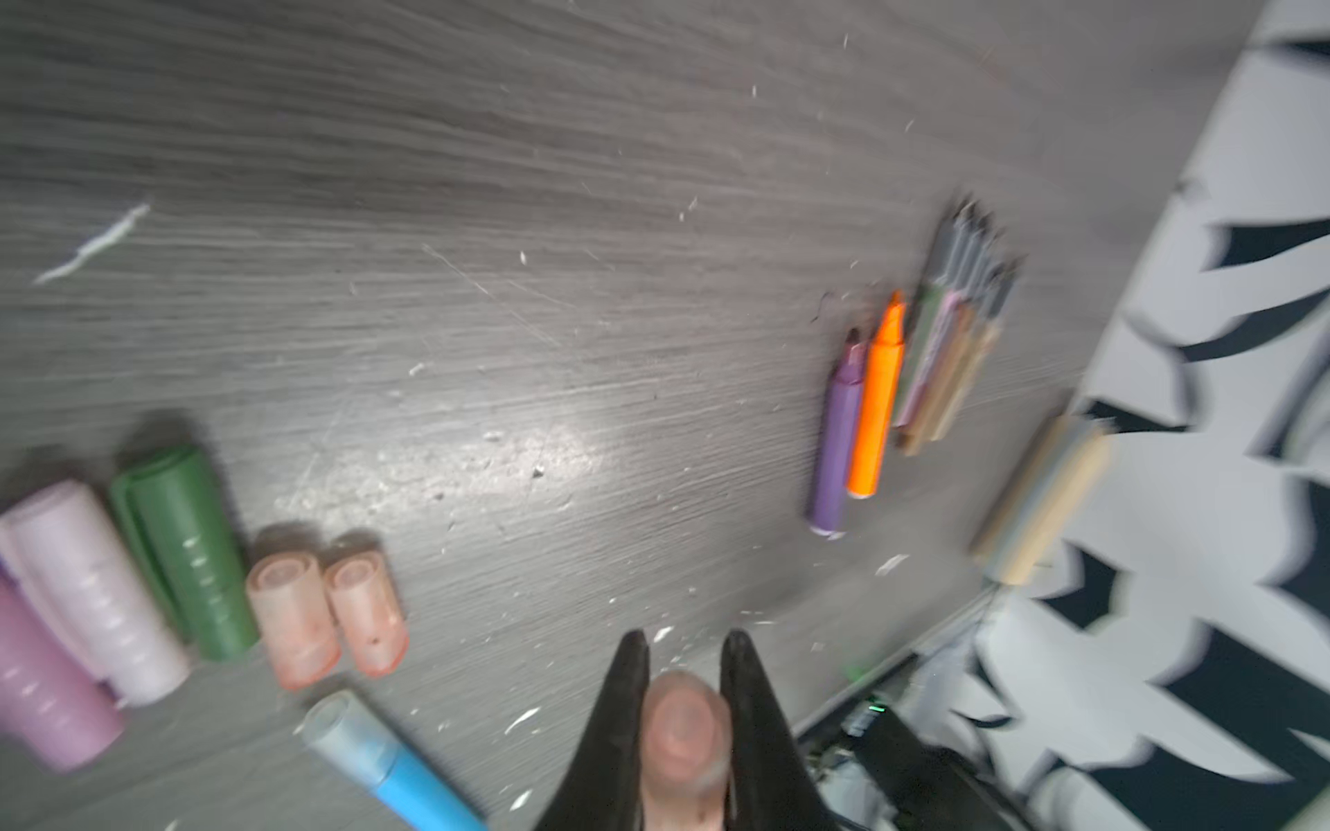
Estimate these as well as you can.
- Camera-wise, the purple pen near (x=847, y=382) or the translucent pinkish plastic pen cap near (x=284, y=586), which is closer?
- the translucent pinkish plastic pen cap
- What is the longest dimension of the translucent pinkish plastic pen cap near (x=284, y=586)?
- about 3.9 cm
- What distance is the orange pen near (x=889, y=344) from the camera at?
- about 24.4 cm
